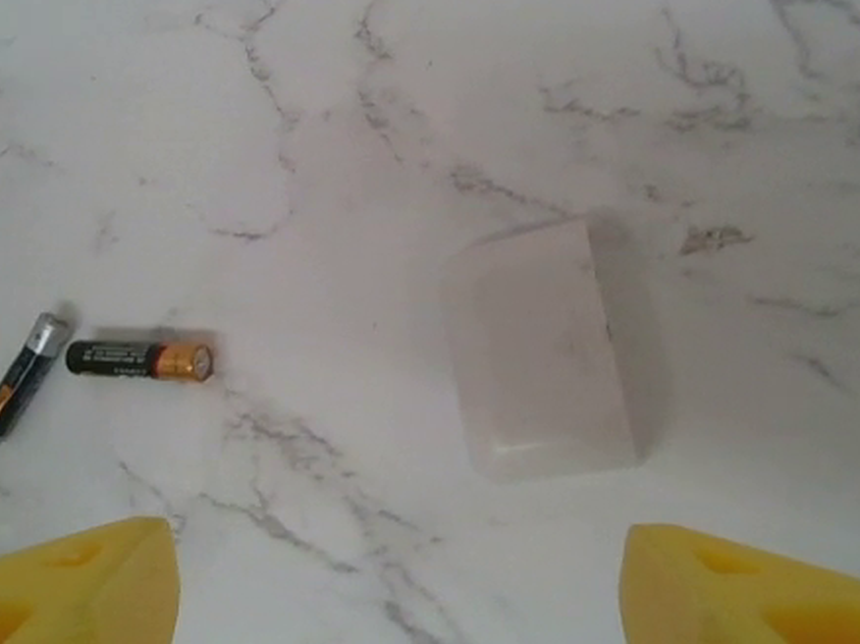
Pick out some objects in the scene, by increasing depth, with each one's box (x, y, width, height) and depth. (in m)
white plastic box: [444, 218, 196, 263], 0.176 m
battery: [65, 342, 149, 41], 0.200 m

